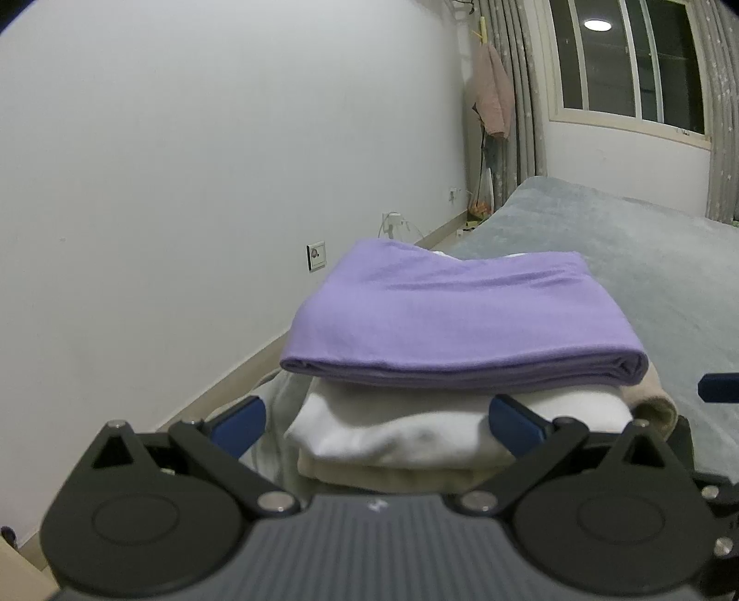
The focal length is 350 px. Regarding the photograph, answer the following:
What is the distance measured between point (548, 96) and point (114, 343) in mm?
2938

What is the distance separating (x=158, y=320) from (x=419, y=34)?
2.046m

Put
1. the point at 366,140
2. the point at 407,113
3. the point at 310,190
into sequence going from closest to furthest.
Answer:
the point at 310,190, the point at 366,140, the point at 407,113

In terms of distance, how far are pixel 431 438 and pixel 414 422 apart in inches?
0.49

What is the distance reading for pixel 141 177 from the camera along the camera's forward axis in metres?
0.667

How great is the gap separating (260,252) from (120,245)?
0.470 meters

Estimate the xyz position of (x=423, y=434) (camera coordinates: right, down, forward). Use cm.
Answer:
(2.3, 5.9, 16.7)

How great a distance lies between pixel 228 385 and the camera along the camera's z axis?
102.7 cm

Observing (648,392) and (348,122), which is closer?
(648,392)

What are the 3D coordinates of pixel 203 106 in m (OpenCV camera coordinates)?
(-0.502, -0.609, 0.743)

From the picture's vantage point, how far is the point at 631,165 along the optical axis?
1.833 metres

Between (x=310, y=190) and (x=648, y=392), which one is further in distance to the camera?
(x=310, y=190)

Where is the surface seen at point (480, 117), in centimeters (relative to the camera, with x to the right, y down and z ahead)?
(70.8, -140.1, 200.8)

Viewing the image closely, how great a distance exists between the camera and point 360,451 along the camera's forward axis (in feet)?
0.571

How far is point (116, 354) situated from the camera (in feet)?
2.321

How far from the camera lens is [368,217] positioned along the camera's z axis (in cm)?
150.1

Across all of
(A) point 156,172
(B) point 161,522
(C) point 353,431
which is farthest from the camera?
(A) point 156,172

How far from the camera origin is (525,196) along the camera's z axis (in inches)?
44.80

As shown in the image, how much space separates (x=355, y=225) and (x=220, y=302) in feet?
2.308

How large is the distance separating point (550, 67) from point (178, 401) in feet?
10.025

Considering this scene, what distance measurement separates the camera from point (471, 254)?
22.53 inches

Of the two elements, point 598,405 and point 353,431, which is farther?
point 353,431

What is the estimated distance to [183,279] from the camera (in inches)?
33.43
